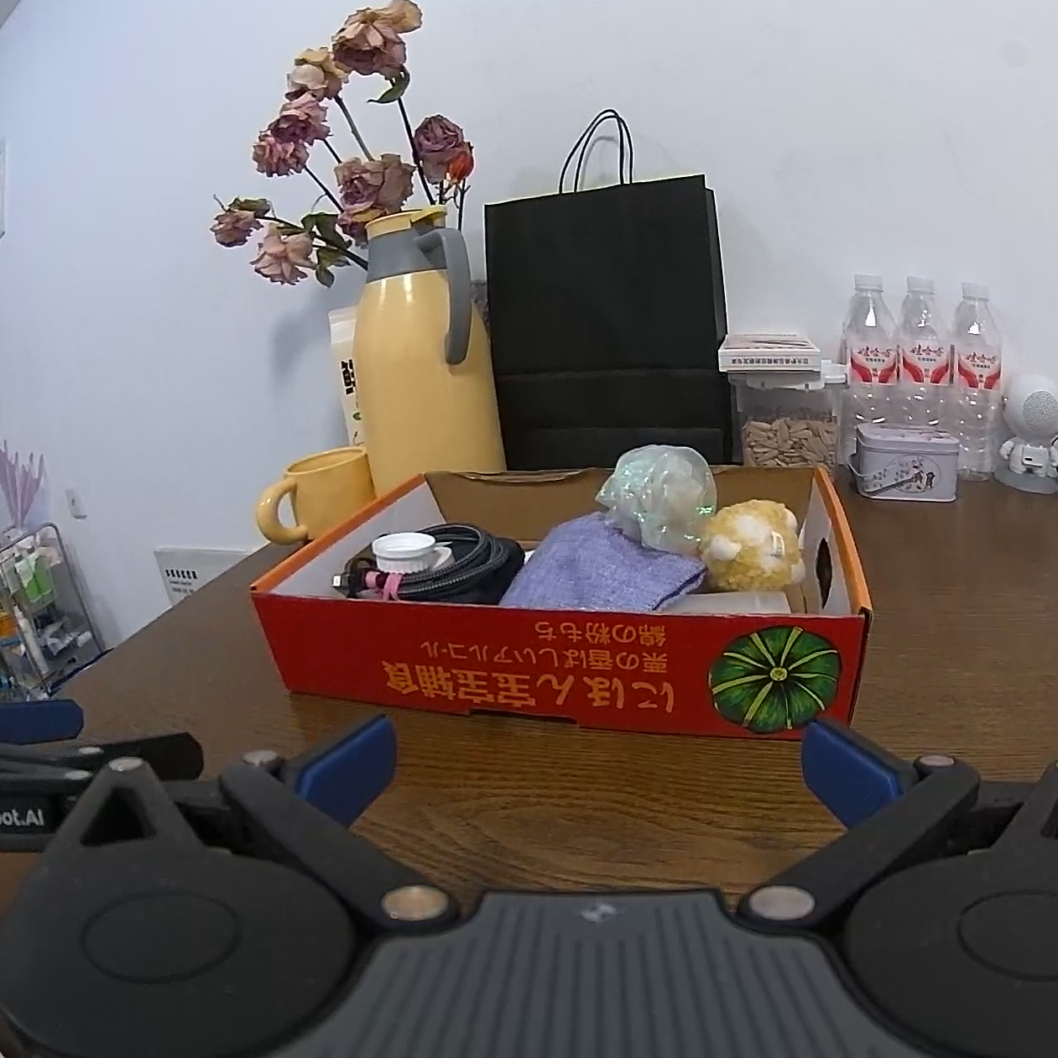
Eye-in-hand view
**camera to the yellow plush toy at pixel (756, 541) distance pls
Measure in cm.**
32.2cm

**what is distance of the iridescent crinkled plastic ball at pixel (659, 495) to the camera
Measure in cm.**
34.0cm

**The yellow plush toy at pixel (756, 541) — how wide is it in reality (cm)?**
5.5cm

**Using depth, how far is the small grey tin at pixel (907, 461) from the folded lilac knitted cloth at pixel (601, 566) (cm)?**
38.5cm

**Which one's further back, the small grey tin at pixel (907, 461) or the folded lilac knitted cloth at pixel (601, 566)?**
the small grey tin

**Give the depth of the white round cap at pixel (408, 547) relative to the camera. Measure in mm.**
381mm

